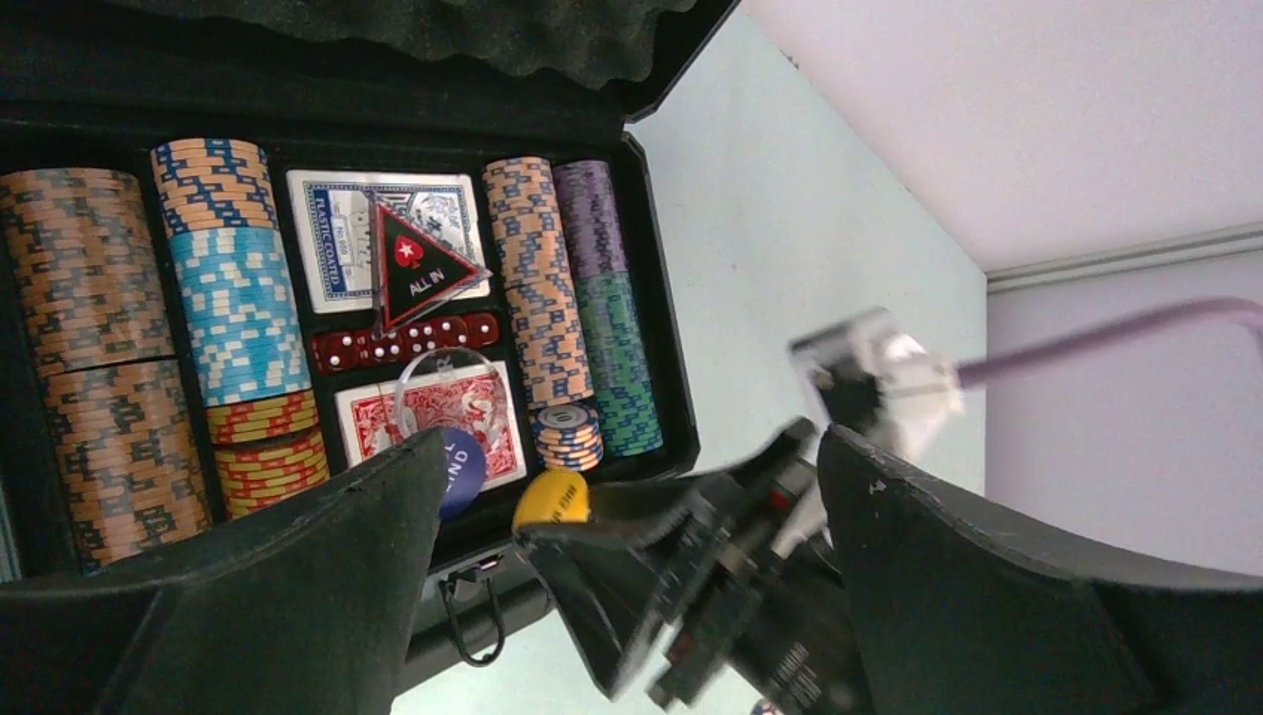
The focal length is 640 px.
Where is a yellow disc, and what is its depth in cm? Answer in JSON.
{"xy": [554, 499], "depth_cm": 29.6}
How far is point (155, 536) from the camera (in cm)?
22.1
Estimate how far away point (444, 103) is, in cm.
30.5
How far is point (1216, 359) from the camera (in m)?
0.772
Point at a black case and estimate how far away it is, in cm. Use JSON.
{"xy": [124, 81], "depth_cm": 22.2}
